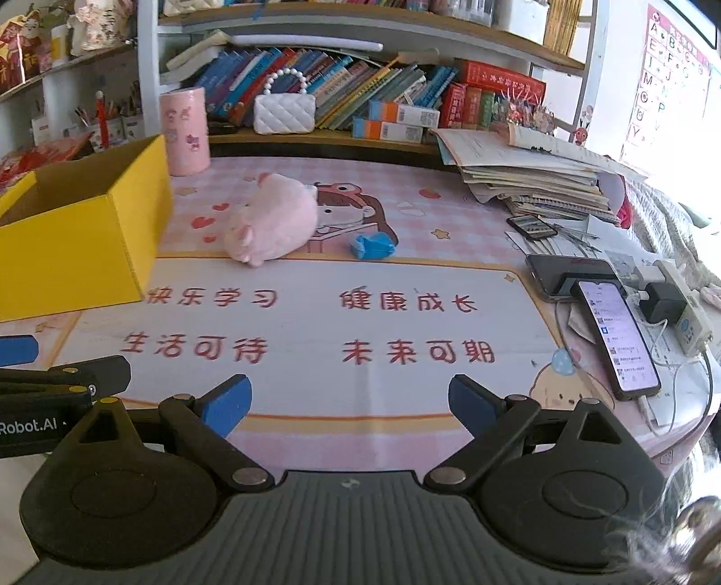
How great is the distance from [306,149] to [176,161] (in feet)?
0.89

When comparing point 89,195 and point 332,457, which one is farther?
point 89,195

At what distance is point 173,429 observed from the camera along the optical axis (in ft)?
0.23

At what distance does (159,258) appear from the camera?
13.90 inches

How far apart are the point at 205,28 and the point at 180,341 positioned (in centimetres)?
74.0

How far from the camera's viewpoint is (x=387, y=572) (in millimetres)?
35

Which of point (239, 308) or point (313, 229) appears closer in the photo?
point (239, 308)

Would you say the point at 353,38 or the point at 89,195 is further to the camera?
the point at 353,38

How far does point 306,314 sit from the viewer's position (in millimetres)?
305

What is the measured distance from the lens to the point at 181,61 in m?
0.53

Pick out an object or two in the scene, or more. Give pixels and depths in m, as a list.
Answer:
- pig (274,220): 0.326 m
- pink cylinder (185,131): 0.496 m

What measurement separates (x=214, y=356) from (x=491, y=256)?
1.143ft

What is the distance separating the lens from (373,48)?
0.56 metres

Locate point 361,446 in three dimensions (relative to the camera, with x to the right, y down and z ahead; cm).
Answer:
(1.0, 10.1, 21.5)

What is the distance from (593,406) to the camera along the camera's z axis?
72 mm

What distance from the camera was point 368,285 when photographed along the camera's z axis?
344 millimetres

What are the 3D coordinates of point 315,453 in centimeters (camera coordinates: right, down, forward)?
(-2.1, 10.4, 20.8)

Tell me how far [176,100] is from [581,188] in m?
0.71
